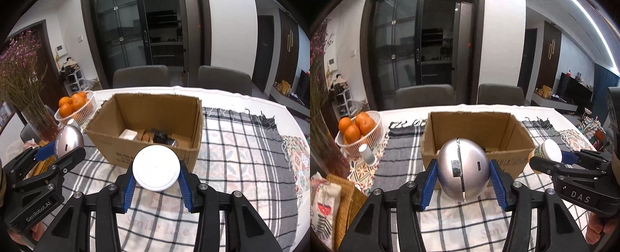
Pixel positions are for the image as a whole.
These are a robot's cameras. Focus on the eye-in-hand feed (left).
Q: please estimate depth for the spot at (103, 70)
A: Around 1512 mm
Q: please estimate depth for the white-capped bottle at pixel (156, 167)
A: Around 93 mm
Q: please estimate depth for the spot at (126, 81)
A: Around 680 mm
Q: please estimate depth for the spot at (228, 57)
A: Around 968 mm
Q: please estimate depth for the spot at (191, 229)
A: Around 192 mm
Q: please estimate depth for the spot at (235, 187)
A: Around 239 mm
